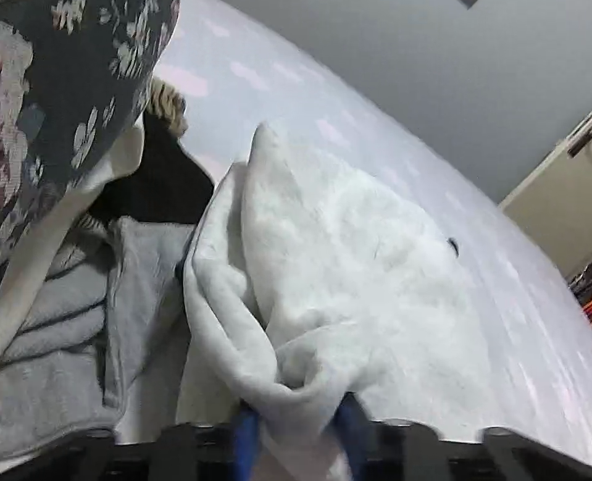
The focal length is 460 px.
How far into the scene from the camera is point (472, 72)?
1.783 metres

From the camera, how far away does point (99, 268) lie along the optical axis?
0.679ft

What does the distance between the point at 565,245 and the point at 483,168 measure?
0.684m

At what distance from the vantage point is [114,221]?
0.679 ft

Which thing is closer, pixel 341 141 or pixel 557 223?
pixel 341 141

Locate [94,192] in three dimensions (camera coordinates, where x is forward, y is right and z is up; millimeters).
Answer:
(190, -90, 23)

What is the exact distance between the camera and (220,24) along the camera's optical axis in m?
0.801

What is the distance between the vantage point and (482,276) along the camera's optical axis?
67.9cm

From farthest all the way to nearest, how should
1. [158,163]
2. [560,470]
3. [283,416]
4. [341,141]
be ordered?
1. [341,141]
2. [158,163]
3. [283,416]
4. [560,470]

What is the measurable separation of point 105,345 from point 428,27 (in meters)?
1.889

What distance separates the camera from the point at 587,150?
1.848 m

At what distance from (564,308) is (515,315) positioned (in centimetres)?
48.8

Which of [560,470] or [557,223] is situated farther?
[557,223]

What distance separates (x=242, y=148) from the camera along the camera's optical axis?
0.447 m

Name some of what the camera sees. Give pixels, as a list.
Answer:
- light grey garment (331, 265)

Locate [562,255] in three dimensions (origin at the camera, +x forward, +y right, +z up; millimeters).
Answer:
(2190, 1455, -49)

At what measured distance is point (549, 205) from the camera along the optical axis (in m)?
2.031

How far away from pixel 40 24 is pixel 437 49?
1931 millimetres
